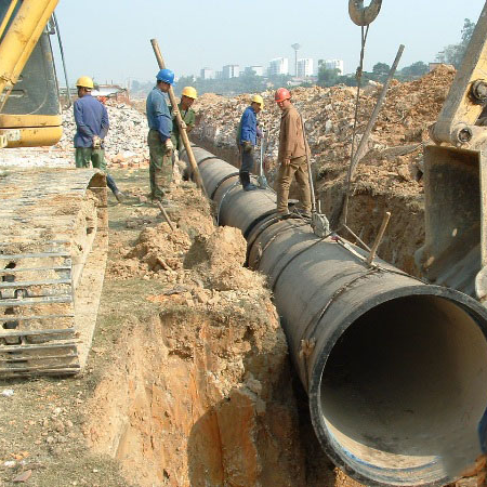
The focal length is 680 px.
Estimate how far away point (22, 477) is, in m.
3.344
